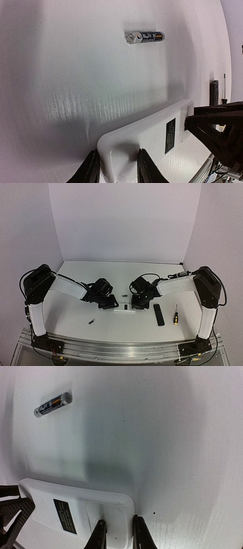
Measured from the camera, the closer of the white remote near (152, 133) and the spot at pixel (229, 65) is the white remote near (152, 133).
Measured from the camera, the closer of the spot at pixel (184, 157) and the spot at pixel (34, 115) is the spot at pixel (34, 115).
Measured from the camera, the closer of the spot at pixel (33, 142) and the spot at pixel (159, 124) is the spot at pixel (33, 142).
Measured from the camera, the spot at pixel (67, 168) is 8.3 cm away.
